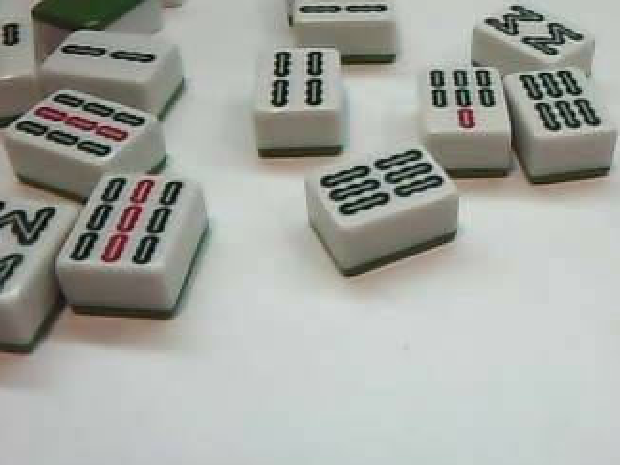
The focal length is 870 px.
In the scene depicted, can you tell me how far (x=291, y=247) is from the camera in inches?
11.69

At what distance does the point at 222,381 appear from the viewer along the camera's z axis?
0.259 m

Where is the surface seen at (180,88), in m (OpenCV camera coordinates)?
(-0.053, -0.060, 0.370)

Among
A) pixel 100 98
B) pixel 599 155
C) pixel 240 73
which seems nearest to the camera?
pixel 599 155

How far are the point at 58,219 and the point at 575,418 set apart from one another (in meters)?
0.166

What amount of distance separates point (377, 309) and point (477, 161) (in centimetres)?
7.4

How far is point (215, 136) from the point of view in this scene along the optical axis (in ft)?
1.131

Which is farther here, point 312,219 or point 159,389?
point 312,219

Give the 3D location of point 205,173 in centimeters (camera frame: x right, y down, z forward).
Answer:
(-3.8, -2.2, 32.8)

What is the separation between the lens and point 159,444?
24.5cm

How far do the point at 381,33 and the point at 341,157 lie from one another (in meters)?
0.069

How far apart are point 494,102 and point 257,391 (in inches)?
5.42

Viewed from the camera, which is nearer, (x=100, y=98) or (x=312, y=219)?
(x=312, y=219)

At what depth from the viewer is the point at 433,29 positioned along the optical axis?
396mm

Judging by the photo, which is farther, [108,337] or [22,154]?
[22,154]

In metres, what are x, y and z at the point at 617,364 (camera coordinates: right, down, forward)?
(0.091, 0.040, 0.251)

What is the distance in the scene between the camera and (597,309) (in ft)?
0.876

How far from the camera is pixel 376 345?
26.3 cm

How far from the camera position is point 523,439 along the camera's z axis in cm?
23.5

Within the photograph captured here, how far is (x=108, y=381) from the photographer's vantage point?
0.860 ft

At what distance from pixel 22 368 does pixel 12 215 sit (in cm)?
4.8

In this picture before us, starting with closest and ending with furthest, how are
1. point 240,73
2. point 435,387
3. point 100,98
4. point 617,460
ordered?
point 617,460 → point 435,387 → point 100,98 → point 240,73

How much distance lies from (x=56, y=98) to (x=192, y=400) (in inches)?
5.39
